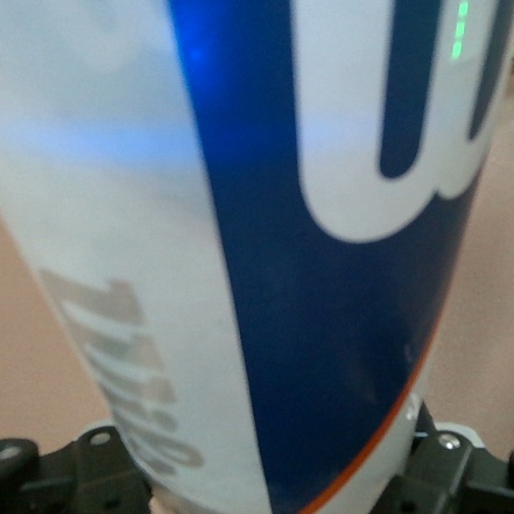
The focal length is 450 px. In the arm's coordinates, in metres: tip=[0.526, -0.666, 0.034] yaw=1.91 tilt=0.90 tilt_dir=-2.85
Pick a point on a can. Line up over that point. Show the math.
Can: pixel (291, 188)
Where the gripper would land: (290, 448)
Error right in the image ≈ 0.001 m
Error up in the image ≈ -0.026 m, ignoring height (the point only appears above the landing spot because of the viewpoint)
Image right, in the arm's axes = (cos(yaw), sin(yaw)) = (cos(1.91), sin(1.91)) = (-0.333, 0.943)
Image up, in the arm's axes = (-sin(yaw), cos(yaw)) = (-0.943, -0.333)
Move = error right × image right + error up × image up = 0.001 × (-0.333, 0.943) + (-0.026) × (-0.943, -0.333) = (0.024, 0.010) m
Goal = tip + move = (0.526, -0.666) + (0.024, 0.010) = (0.550, -0.656) m
Distance to move = √(0.024² + 0.010²) = 0.026 m
Lined up before moving (within 0.02 m)? 0.026 ≥ 0.02, so no
